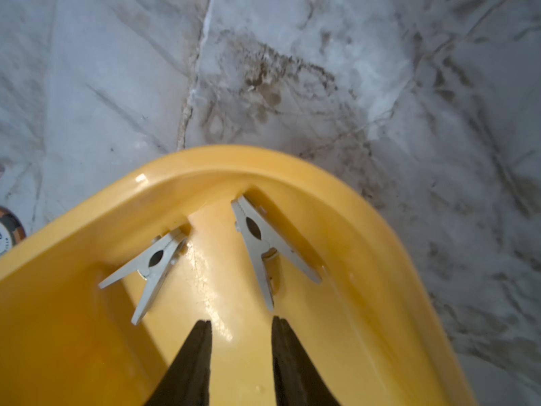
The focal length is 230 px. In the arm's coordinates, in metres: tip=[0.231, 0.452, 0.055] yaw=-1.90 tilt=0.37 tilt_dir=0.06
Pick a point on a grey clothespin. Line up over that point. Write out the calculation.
Grey clothespin: at (153, 263)
Going straight down, the gripper lands at: (252, 292)
Gap right in the image ≈ -0.051 m
Gap up in the image ≈ 0.016 m
Image right, in the arm's axes = (cos(yaw), sin(yaw)) = (cos(-1.90), sin(-1.90)) = (-0.323, -0.946)
Image up, in the arm's axes = (-sin(yaw), cos(yaw)) = (0.946, -0.323)
Move = gap right × image right + gap up × image up = -0.051 × (-0.323, -0.946) + 0.016 × (0.946, -0.323) = (0.032, 0.043) m
Target = tip + move = (0.231, 0.452) + (0.032, 0.043) = (0.263, 0.495) m
Length of the move = √(0.032² + 0.043²) = 0.054 m
Lined up already (within 0.02 m)? 0.054 ≥ 0.02, so no
